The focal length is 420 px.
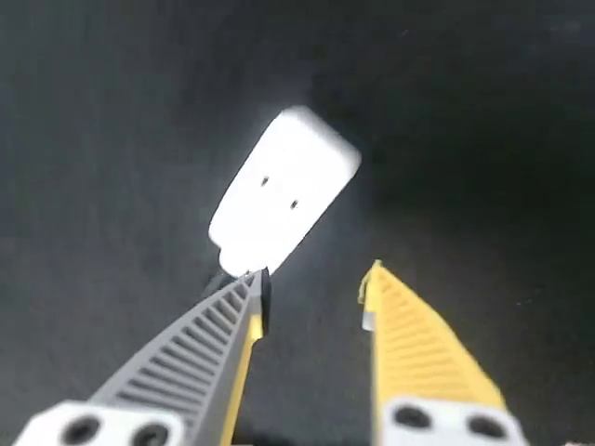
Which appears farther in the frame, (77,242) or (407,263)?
(77,242)

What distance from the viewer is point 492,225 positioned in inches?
5.60

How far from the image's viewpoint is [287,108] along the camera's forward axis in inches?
6.02

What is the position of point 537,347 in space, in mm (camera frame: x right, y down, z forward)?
(86, 45, 146)

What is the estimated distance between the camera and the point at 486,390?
0.265ft

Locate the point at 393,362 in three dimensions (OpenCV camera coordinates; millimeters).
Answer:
(23, 31, 91)

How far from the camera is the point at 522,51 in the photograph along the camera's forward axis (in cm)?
12.9

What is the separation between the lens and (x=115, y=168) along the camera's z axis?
0.587 ft

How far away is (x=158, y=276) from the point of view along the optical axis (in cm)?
18.5

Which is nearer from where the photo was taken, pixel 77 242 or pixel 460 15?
pixel 460 15

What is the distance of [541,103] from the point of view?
0.13m

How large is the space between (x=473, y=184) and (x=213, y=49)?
104 millimetres

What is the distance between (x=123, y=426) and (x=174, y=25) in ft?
0.45

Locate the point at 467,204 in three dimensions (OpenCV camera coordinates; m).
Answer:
(0.061, -0.004, 0.143)

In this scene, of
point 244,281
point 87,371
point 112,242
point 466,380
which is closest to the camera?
point 466,380

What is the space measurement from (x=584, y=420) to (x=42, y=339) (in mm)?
239

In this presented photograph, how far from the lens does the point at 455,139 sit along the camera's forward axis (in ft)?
0.46

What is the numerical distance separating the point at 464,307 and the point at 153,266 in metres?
0.13

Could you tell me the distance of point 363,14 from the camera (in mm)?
139

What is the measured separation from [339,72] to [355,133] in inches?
0.83

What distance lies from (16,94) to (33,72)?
0.045ft

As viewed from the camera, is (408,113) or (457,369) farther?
(408,113)

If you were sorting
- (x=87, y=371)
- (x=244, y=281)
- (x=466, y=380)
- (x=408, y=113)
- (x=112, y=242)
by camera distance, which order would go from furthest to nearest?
(x=87, y=371) > (x=112, y=242) > (x=408, y=113) > (x=244, y=281) > (x=466, y=380)
